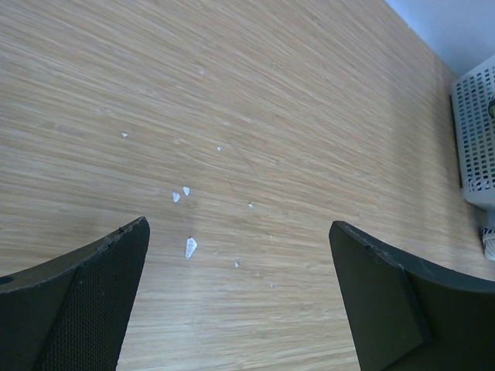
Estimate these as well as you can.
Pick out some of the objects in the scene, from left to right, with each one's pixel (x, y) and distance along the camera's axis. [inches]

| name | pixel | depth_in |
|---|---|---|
| small white shard | [192, 244] | 9.4 |
| white perforated plastic basket | [472, 93] | 25.0 |

